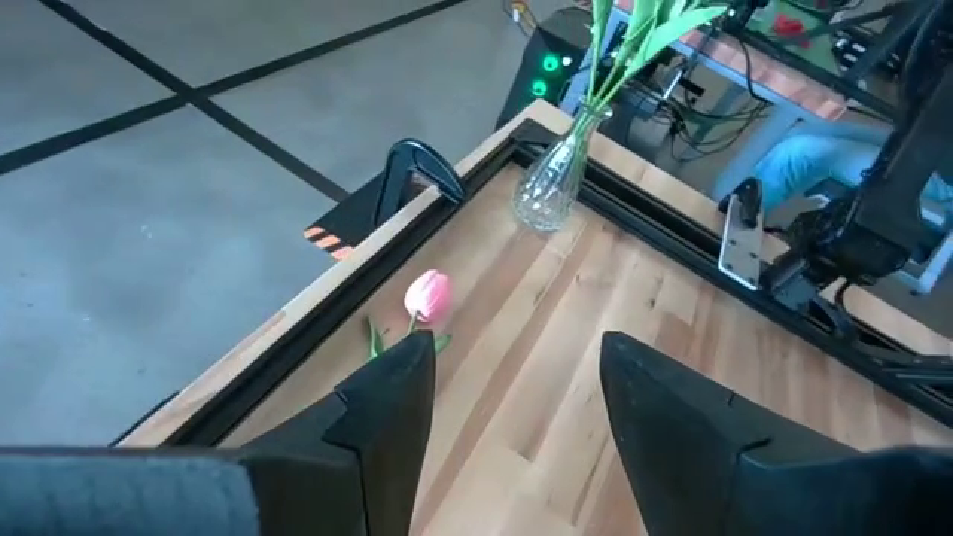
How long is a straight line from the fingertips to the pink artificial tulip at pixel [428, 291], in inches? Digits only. 11.8
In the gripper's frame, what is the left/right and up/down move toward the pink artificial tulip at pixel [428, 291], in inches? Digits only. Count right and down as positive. [-2.1, 3.8]
